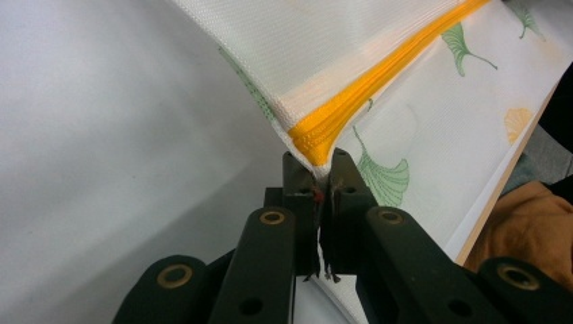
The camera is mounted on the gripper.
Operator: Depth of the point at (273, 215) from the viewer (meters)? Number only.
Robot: 0.072
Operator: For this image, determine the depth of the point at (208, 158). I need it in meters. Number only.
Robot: 0.117
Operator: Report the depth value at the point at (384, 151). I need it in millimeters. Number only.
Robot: 156
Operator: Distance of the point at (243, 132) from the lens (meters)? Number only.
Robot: 0.129
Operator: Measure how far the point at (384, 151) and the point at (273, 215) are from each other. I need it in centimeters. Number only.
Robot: 10.2
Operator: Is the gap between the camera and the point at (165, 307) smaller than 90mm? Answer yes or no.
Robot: Yes.
